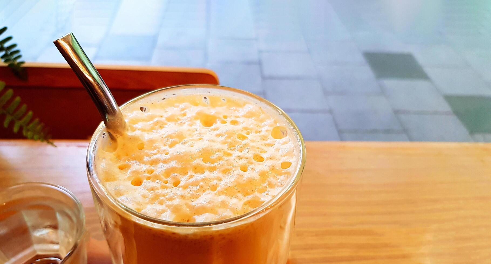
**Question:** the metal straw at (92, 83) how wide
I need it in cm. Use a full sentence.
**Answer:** The width of the metal straw at (92, 83) is 0.7 cm.

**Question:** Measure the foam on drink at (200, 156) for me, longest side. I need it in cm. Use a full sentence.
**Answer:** At its longest, the foam on drink at (200, 156) measures roughly 8.2 cm.

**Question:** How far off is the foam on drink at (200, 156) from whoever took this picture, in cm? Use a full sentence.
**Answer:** Looking through the camera, the foam on drink at (200, 156) is about 21.0 cm away.

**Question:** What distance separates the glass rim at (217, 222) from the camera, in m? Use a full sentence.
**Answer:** From the lens, the glass rim at (217, 222) is about 0.179 m away.

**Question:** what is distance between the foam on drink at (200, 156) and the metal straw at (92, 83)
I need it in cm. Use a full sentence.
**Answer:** The distance separating the foam on drink at (200, 156) and the metal straw at (92, 83) is roughly 5.1 cm.

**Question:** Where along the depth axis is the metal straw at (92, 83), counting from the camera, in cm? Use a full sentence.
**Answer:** The camera sees the metal straw at (92, 83) at a depth of 20.3 cm.

